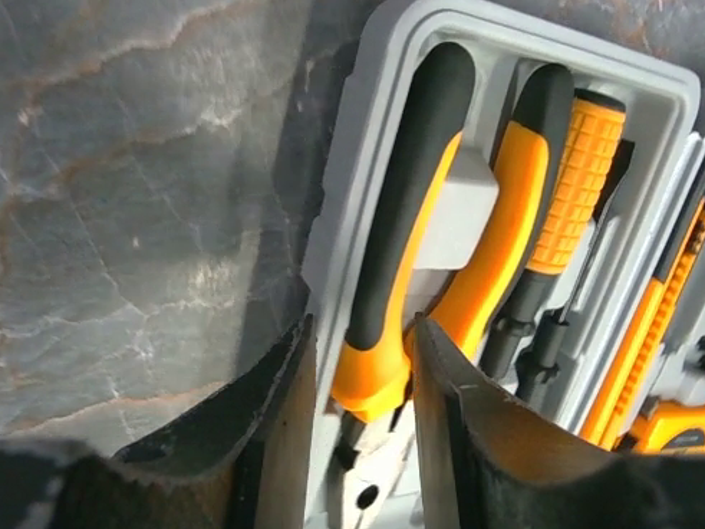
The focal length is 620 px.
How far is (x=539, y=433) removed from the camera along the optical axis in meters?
0.080

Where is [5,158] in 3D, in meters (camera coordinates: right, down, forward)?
(-0.071, -0.022, 0.129)

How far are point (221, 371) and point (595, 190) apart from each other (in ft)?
0.402

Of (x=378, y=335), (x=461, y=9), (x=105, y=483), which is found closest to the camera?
(x=105, y=483)

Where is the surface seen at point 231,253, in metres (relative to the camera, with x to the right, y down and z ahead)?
(-0.031, -0.003, 0.164)

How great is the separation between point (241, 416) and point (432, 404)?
1.16 inches

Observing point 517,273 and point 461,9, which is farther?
point 517,273

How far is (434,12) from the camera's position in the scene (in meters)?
0.137

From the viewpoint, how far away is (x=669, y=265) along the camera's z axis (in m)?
0.220

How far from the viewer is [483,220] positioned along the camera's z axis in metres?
0.172

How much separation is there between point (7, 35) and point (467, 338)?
0.445ft

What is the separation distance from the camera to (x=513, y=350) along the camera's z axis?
203mm

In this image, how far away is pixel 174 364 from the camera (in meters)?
0.171

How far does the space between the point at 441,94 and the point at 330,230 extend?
4.3 centimetres

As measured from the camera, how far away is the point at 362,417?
0.593 ft

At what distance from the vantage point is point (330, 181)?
15.9 centimetres

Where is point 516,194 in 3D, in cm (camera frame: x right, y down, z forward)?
(4.5, -1.9, 17.1)

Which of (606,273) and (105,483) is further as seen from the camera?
(606,273)

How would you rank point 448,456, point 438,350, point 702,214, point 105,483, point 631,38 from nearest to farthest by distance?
point 105,483, point 448,456, point 438,350, point 631,38, point 702,214

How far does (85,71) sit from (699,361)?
10.72 inches

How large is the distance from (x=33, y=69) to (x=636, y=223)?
6.94 inches

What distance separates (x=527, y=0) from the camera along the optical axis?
173 millimetres

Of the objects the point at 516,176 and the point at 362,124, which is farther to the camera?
the point at 516,176
